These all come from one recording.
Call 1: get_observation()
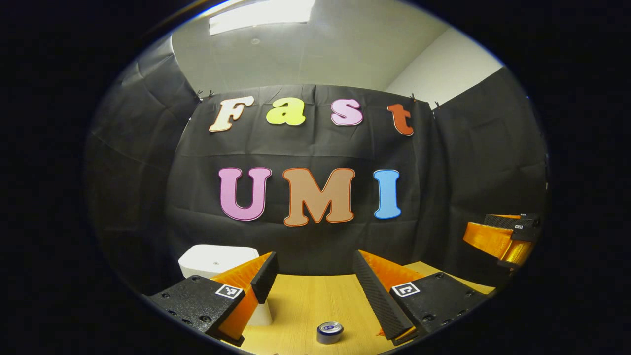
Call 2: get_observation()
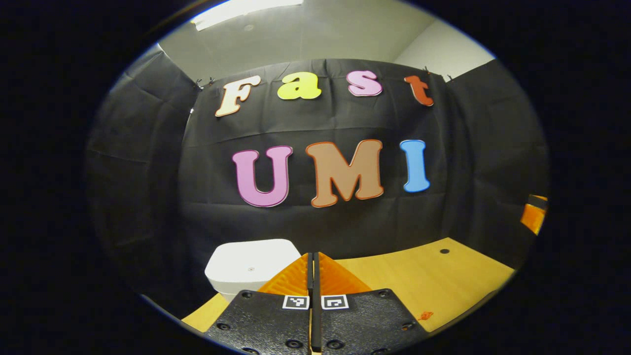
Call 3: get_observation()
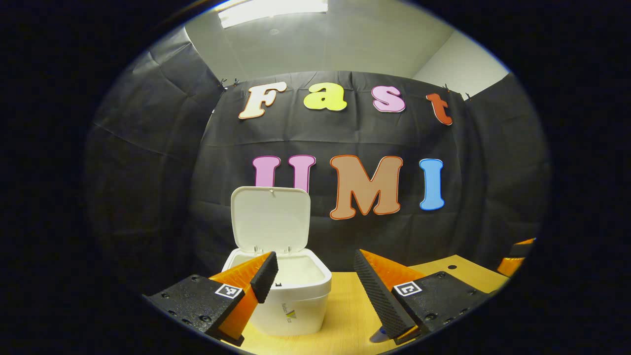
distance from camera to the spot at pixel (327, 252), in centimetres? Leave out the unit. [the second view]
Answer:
68.0
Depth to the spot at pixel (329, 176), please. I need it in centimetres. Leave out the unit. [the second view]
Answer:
63.9
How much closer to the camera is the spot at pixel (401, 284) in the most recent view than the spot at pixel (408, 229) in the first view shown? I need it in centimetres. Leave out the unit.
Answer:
59.5
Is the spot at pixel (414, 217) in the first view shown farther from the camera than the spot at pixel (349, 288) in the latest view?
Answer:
yes
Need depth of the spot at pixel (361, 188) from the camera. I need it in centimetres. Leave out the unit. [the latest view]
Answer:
63.0
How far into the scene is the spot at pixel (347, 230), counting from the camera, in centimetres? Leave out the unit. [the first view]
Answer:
69.1
